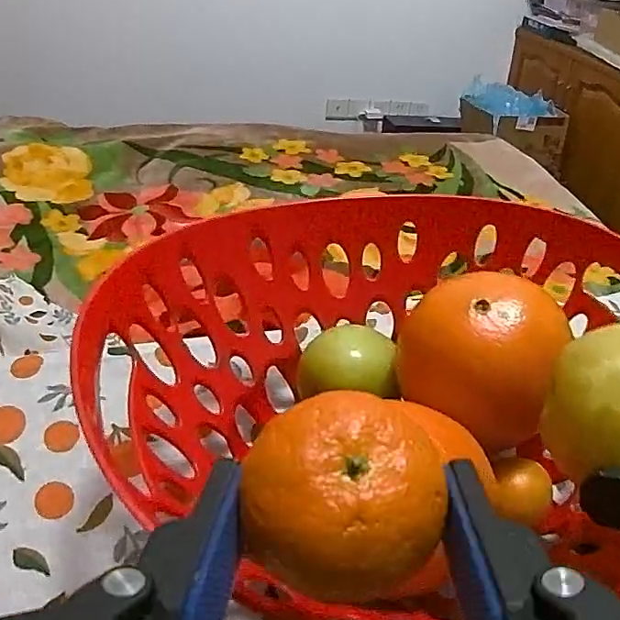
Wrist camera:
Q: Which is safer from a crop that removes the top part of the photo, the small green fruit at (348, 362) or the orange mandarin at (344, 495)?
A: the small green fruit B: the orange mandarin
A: B
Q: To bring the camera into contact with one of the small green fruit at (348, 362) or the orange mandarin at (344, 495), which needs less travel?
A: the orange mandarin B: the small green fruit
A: A
